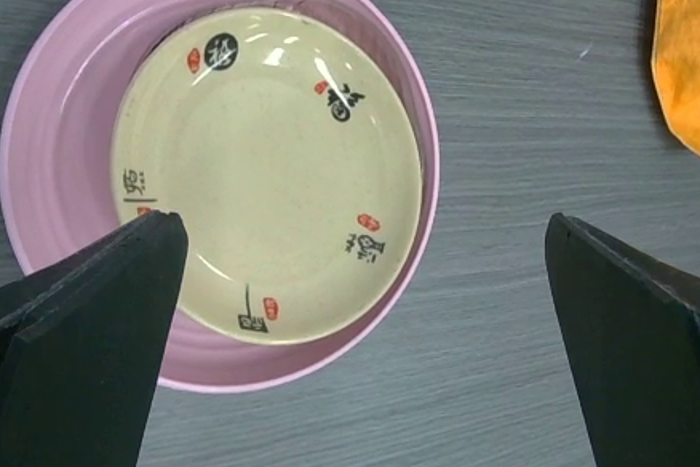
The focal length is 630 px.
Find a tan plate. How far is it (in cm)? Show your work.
Location: (264, 128)
Edge pixels: (174, 34), (364, 311)
Apparent size = √((364 − 174)² + (311 − 34)²) = 336 px
True size ≈ 14.9 cm
Distance = focal length × true size ÷ apparent size = 630 × 14.9 ÷ 336 = 27.9 cm
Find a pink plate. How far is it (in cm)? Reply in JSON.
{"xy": [82, 63], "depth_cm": 25.7}
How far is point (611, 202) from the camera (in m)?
0.43
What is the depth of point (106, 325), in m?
0.10
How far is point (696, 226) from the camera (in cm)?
48.0
